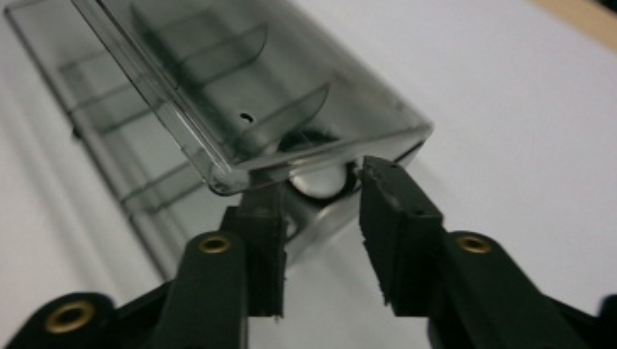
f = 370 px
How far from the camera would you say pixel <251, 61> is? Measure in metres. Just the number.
0.24
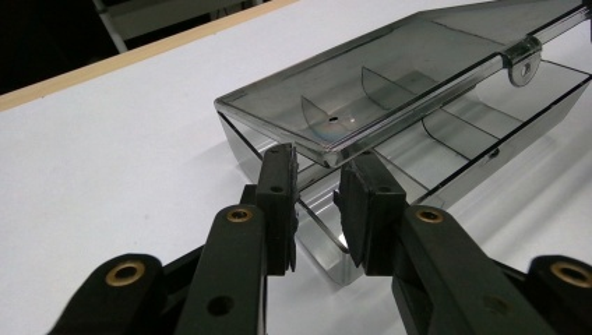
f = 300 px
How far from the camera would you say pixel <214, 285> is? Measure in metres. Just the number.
0.05
